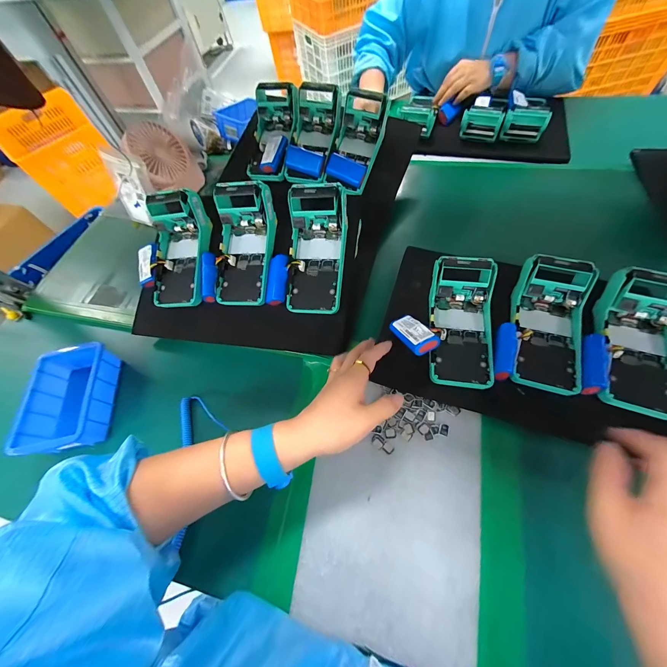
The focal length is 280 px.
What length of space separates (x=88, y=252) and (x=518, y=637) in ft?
2.674

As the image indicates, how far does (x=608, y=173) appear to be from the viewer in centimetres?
58.6

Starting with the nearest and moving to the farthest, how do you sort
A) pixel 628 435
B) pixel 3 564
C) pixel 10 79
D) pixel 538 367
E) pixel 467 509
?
pixel 3 564
pixel 628 435
pixel 467 509
pixel 538 367
pixel 10 79

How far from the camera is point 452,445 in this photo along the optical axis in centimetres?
34.8

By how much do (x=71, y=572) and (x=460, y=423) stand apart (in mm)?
373

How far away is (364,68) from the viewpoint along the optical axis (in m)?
0.683

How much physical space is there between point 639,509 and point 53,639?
15.47 inches

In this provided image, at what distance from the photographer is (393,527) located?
0.312 m

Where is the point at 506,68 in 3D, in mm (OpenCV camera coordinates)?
(379, -579, 617)

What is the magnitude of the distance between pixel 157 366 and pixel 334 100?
53.8 cm

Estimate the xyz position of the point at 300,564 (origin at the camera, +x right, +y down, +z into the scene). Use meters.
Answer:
(-0.036, 0.248, 0.303)

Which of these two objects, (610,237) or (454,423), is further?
(610,237)

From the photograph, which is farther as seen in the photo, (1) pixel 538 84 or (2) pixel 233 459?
(1) pixel 538 84

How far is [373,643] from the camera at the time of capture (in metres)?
0.268

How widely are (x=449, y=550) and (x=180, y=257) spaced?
1.758 feet

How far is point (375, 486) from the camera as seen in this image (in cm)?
33.3

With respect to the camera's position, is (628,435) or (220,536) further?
(220,536)

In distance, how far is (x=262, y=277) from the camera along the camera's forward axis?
408 mm

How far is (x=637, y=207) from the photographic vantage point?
0.553m

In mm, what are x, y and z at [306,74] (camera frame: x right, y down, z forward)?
(-169, -1610, 1752)

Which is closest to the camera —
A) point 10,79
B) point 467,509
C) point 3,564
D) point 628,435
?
point 3,564

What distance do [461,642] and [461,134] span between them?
0.822 metres

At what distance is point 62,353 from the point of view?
42.5 centimetres
